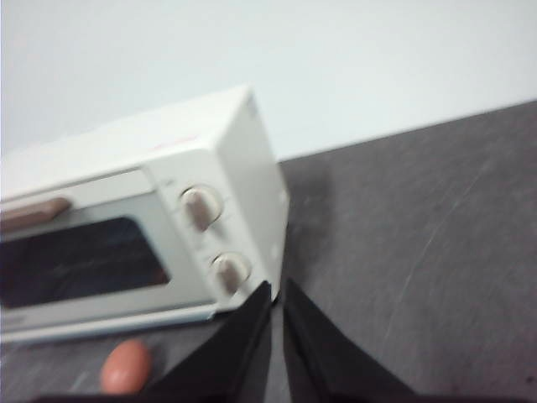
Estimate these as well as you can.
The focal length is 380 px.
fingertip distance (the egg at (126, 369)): 299 mm
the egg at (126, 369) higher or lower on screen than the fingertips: lower
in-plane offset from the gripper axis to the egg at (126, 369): 139 mm to the left, 203 mm down
